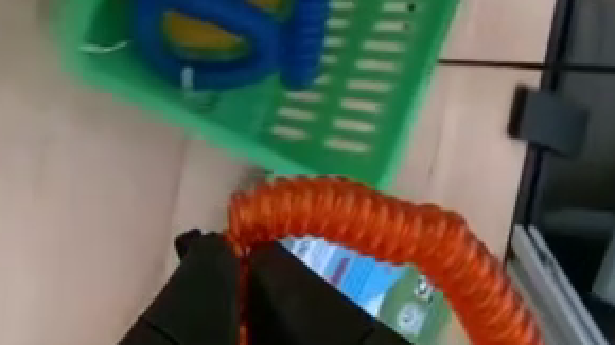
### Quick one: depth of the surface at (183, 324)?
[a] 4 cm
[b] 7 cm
[b] 7 cm

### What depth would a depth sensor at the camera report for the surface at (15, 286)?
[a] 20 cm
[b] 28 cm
[a] 20 cm

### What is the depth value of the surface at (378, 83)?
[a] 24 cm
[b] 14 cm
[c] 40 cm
[a] 24 cm

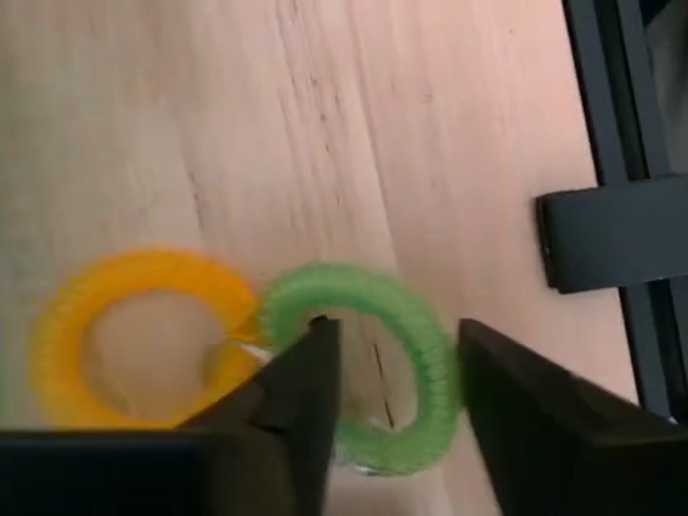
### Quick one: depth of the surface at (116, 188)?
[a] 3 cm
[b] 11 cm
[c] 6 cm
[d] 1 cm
[b] 11 cm

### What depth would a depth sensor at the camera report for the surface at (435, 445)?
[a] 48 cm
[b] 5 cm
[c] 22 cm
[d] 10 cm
[d] 10 cm

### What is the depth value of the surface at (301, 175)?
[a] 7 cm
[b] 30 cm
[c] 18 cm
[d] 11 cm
[d] 11 cm

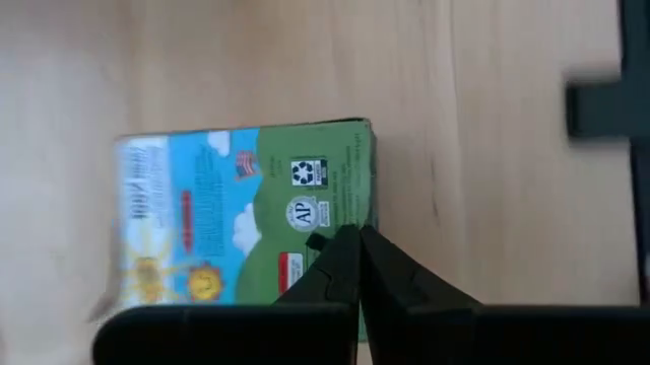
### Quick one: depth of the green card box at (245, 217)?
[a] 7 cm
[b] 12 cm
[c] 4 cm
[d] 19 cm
[b] 12 cm

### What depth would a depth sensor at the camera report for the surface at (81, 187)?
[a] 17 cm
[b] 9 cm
[a] 17 cm

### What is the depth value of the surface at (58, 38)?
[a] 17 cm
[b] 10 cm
[a] 17 cm

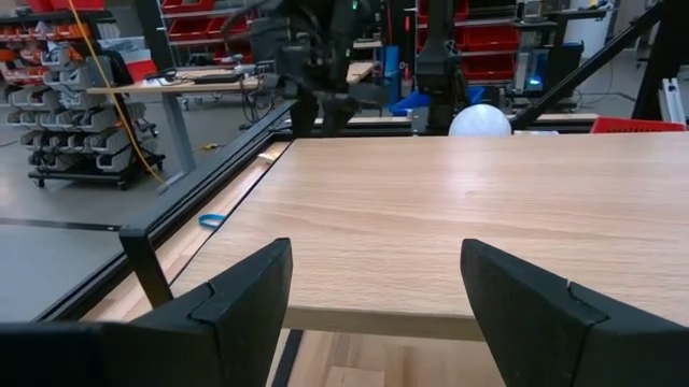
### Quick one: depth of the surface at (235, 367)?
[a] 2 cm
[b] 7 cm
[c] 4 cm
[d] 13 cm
[b] 7 cm

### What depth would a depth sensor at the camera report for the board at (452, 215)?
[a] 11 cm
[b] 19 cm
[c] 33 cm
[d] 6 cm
[b] 19 cm

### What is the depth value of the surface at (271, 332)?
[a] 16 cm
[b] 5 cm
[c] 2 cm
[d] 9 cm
[d] 9 cm

